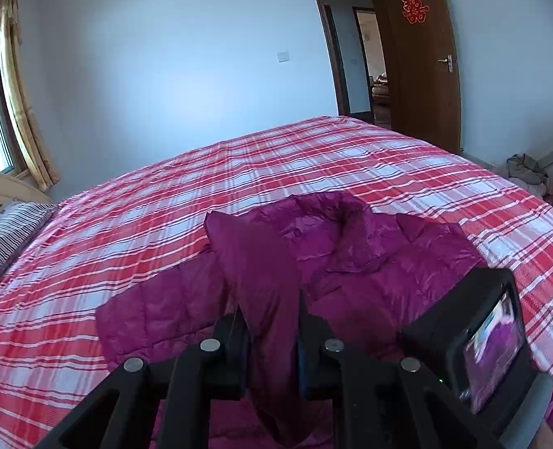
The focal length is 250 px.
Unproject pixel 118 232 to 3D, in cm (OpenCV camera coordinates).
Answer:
(-40.0, 1.9, 55.5)

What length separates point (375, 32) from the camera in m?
2.923

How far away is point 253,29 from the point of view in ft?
5.263

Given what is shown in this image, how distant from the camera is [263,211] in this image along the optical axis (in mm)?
348

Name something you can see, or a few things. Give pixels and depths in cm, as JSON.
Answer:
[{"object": "magenta quilted puffer jacket", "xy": [369, 252], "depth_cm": 28.5}, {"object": "red-and-white plaid bed", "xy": [225, 178], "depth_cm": 69.1}]

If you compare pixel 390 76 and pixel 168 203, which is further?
pixel 390 76

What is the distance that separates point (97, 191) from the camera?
1017mm

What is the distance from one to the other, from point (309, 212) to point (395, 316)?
19.5 centimetres

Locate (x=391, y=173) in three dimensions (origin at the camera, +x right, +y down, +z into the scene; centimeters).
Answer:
(26.4, -11.6, 52.9)

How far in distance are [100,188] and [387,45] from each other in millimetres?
2795

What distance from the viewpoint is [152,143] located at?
5.958ft

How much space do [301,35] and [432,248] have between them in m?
2.179

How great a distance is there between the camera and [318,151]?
742 mm

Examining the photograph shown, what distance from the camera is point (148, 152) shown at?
1.838 meters

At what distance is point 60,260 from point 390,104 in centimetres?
298.2

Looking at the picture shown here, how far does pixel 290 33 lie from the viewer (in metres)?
1.684

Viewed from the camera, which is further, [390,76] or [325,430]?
[390,76]
